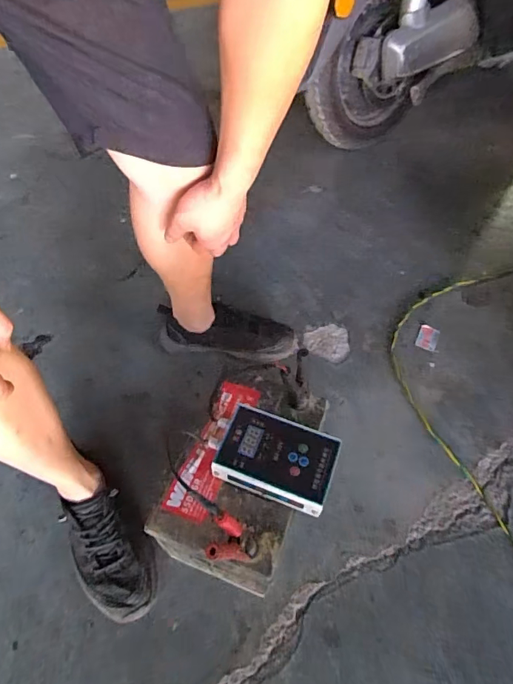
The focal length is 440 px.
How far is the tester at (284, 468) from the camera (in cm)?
55.3
